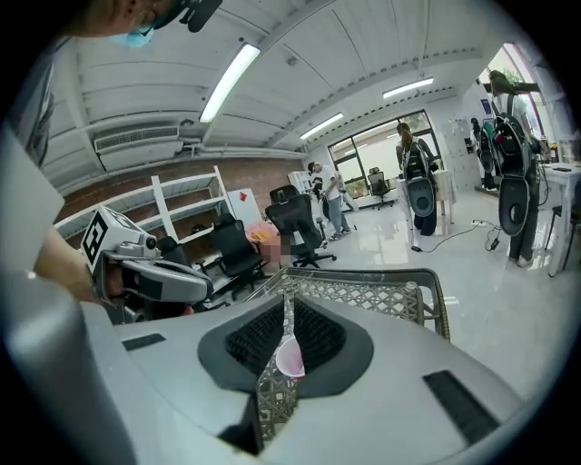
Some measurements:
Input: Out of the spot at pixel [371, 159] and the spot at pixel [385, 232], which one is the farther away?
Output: spot at pixel [371, 159]
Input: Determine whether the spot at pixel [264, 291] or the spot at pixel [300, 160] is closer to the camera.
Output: spot at pixel [264, 291]
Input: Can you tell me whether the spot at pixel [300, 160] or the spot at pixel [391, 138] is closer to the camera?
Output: spot at pixel [391, 138]
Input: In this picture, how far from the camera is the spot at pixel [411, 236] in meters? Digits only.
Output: 1.60
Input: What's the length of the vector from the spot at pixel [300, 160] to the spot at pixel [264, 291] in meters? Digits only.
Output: 5.34
